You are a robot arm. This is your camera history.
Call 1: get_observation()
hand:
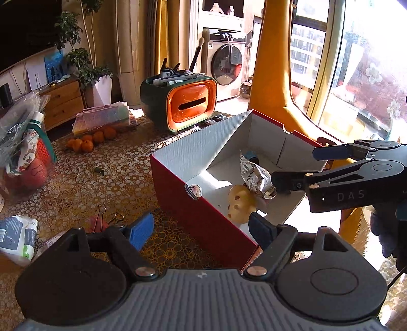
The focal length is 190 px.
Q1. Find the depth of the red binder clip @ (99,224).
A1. Its depth is about 0.283 metres.

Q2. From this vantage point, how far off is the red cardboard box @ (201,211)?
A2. 0.240 metres.

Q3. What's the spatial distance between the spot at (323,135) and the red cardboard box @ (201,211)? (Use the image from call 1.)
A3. About 0.699 metres, straight-line.

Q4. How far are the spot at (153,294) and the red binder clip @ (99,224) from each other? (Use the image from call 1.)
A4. That's roughly 0.289 metres.

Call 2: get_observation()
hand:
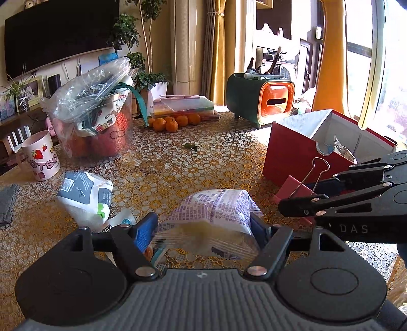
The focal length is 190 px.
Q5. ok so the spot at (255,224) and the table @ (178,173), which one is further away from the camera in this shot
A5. Probably the table @ (178,173).

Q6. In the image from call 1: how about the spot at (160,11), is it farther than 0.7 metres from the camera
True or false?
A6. True

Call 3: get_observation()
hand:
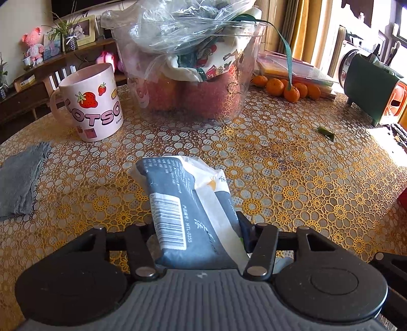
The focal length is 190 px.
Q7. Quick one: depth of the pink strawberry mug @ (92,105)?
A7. It's roughly 0.206 metres from the lens.

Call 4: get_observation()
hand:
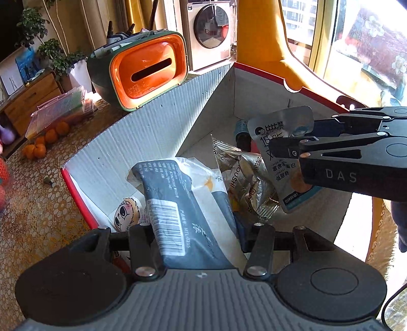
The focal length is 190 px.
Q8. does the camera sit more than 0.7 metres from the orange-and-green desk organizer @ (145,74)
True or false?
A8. False

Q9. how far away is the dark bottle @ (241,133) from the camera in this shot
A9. I'd estimate 0.280 metres.

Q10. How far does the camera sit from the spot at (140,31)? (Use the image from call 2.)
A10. About 1.349 metres from the camera.

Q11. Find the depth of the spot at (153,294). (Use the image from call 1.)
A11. 0.048 metres.

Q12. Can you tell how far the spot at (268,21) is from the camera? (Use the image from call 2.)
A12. Close to 1.667 metres.

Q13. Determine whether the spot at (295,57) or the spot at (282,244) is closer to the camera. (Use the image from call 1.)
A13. The nearer one is the spot at (282,244).

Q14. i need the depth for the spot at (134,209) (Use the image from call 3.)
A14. Estimated at 0.176 metres.

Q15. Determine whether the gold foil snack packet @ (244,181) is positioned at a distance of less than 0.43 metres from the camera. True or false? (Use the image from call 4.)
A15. True

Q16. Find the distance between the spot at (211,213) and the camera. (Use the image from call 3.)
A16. That's 0.117 metres.

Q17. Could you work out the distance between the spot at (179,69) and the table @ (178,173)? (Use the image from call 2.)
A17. I get 1.576 metres.

